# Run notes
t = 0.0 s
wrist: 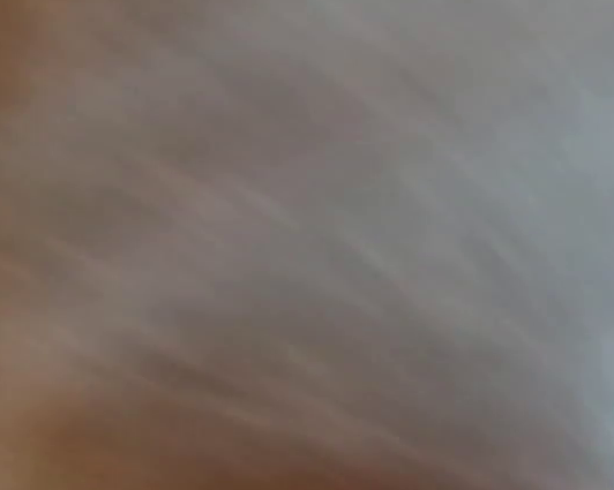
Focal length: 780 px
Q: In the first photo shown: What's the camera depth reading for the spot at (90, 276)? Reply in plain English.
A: It's about 8.5 cm away.
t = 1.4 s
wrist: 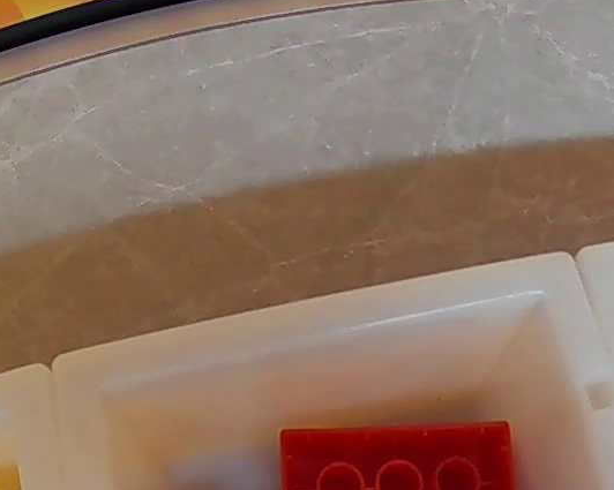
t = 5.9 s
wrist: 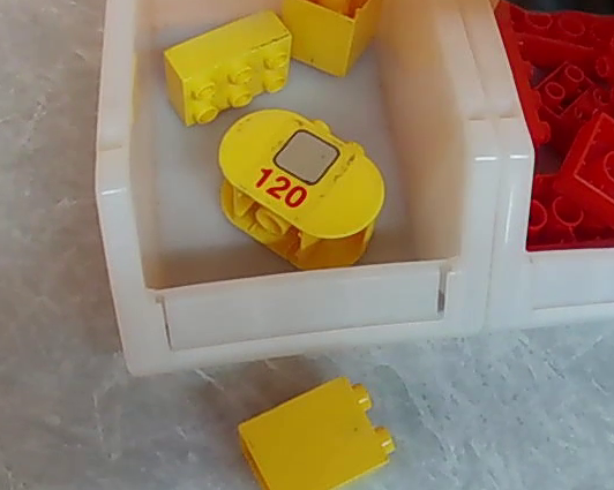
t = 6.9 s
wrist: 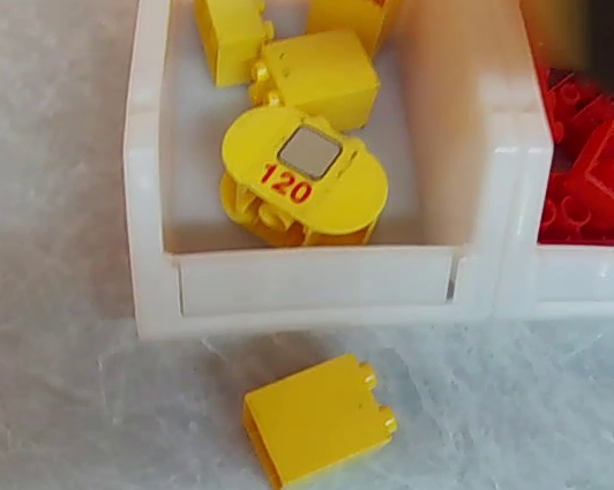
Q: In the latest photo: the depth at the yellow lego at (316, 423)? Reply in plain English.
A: About 24.1 cm.
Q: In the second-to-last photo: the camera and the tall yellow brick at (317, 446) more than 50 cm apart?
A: no
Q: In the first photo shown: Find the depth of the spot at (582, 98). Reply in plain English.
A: 7.5 cm, roughly.
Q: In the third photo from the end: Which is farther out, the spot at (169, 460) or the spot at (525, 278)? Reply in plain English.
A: It's the spot at (169, 460).
